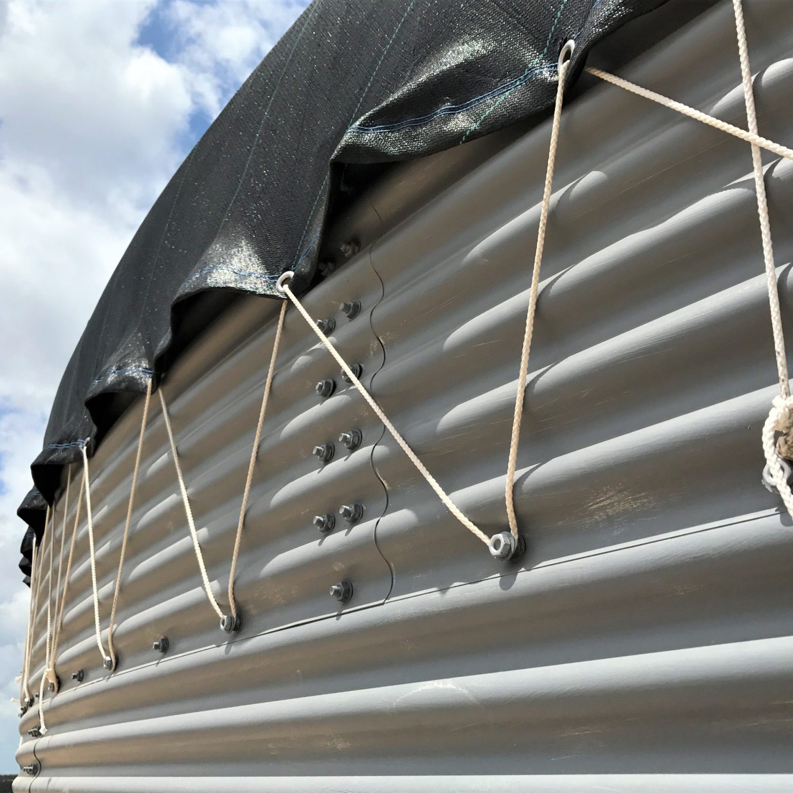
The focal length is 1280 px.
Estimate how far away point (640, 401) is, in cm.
105.8
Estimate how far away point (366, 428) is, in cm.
135.0
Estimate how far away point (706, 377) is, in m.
1.017
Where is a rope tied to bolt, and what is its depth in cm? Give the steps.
Location: (253, 465)
Endpoints: (224, 627), (284, 301)
Apparent span = sqrt((284 - 224)^2 + (627 - 301)^2) = 331 px
True span: about 38.9 cm
Distance = focal length * true span / apparent span = 1280 * 38.9 / 331 = 150.4 cm
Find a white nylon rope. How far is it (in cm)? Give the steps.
Location: (533, 291)
Endpoints: (512, 532), (567, 46)
Apparent span = sqrt((567 - 512)^2 + (532 - 46)^2) = 489 px
True span: about 43.2 cm
Distance = focal length * true span / apparent span = 1280 * 43.2 / 489 = 113.1 cm
